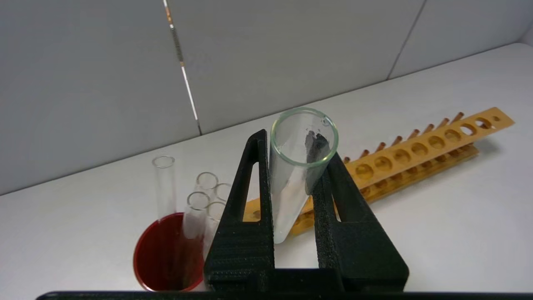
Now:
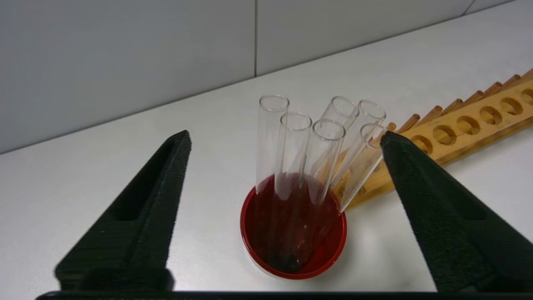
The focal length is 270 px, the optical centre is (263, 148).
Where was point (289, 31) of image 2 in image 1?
[222, 101]
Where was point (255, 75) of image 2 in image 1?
[201, 134]
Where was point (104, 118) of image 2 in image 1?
[70, 171]
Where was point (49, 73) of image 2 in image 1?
[22, 140]
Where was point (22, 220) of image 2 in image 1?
out of view
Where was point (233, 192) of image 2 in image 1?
hidden
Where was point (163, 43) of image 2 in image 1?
[113, 115]
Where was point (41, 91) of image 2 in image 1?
[16, 152]
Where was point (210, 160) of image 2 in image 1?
[152, 206]
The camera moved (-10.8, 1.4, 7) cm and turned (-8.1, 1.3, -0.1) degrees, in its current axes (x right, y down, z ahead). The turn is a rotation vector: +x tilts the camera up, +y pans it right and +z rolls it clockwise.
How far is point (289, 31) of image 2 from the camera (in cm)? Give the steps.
Match in image 1: (222, 101)
Lens distortion: small
With the camera's turn undone = (222, 101) rotated by (8.1, -1.3, 0.1) degrees = (214, 60)
Parallax in x = 214 - 289 = -75 px
Pixels from centre = 214 - 263 = -49 px
Depth = (focal length * move right - pixels from centre * move ahead) / parallax = (270 * (-10.8) - (-49) * 7) / (-75) = (-2916 - (-343)) / (-75) = -2573 / (-75) = 34.3 cm
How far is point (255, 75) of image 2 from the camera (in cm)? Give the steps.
Match in image 1: (201, 134)
Lens distortion: small
With the camera's turn undone = (201, 134) rotated by (8.1, -1.3, 0.1) degrees = (193, 95)
Parallax in x = 193 - 255 = -62 px
Pixels from centre = 193 - 263 = -70 px
Depth = (focal length * move right - pixels from centre * move ahead) / parallax = (270 * (-10.8) - (-70) * 7) / (-62) = (-2916 - (-490)) / (-62) = -2426 / (-62) = 39.1 cm
